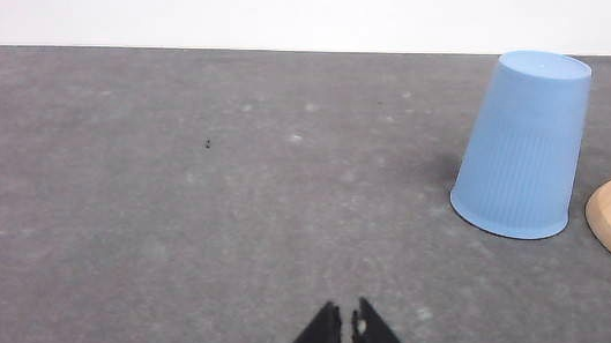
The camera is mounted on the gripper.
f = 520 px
I need the width of the ribbed cup at 512,189. Use inches.
about 2.7 in
How long is the ribbed cup at 512,189 in actual size (inches)?
about 4.9 in
